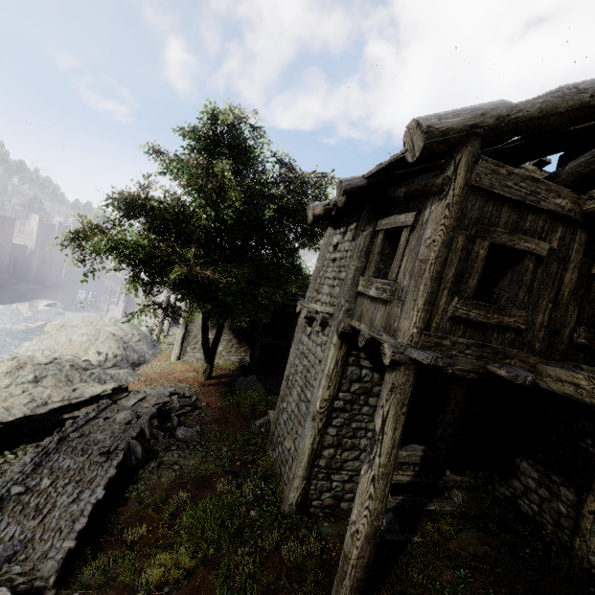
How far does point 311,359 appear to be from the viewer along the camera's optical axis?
786 cm

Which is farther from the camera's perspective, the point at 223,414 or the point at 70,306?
the point at 70,306

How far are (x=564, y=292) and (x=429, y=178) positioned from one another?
2916 millimetres

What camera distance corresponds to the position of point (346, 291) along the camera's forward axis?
667 cm

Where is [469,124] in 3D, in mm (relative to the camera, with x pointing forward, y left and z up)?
(4307, -2384, 2408)

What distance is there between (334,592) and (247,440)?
6.14 metres

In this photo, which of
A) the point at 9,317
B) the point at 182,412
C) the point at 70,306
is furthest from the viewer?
the point at 70,306

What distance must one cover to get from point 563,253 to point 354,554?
5.72 m

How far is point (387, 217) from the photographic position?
20.6 feet

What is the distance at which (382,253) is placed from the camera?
6.18 m

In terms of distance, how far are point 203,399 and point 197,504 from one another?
295 inches

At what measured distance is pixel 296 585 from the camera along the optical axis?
5.03 m

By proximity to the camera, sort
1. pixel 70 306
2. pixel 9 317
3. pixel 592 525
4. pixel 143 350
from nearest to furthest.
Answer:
pixel 592 525 < pixel 143 350 < pixel 9 317 < pixel 70 306

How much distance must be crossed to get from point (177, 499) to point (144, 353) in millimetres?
15931

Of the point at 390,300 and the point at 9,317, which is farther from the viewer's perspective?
the point at 9,317

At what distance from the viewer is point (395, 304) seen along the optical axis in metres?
5.16

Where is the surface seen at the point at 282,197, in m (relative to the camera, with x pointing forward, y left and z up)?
(12.04, 0.61, 3.90)

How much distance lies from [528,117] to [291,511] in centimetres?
838

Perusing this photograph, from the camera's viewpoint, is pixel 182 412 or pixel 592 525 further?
pixel 182 412

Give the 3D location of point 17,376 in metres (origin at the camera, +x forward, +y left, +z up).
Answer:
(11.52, 10.64, -3.00)

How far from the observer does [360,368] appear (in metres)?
6.86

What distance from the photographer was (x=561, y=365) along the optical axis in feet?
16.2

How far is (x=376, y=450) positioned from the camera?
15.0 ft
